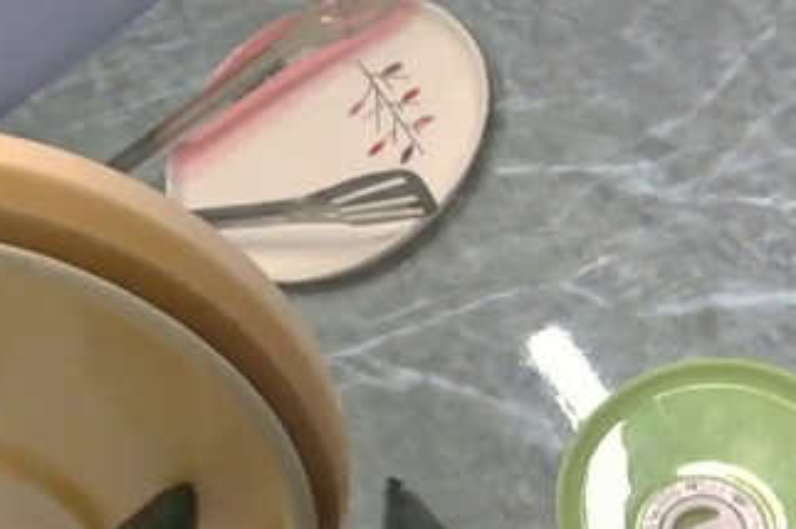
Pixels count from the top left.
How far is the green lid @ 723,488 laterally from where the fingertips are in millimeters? 154 millimeters to the right
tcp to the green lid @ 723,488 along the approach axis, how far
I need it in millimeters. About 123 millimeters
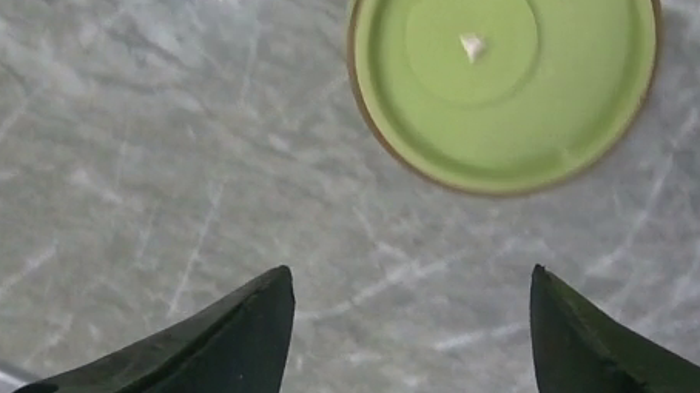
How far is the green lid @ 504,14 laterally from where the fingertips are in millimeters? 31 millimeters to the right
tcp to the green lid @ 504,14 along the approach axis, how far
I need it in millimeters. About 105 millimeters
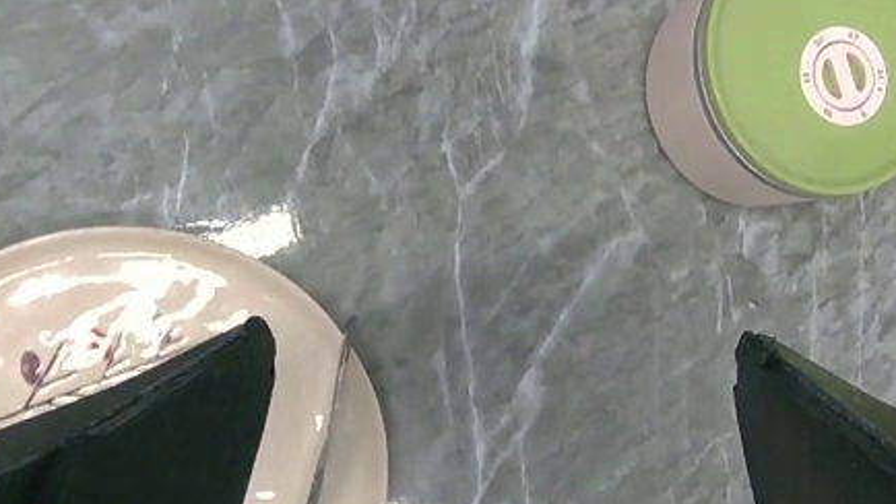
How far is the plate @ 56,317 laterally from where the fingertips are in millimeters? 184 millimeters to the left
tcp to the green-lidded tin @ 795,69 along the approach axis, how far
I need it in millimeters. About 195 millimeters
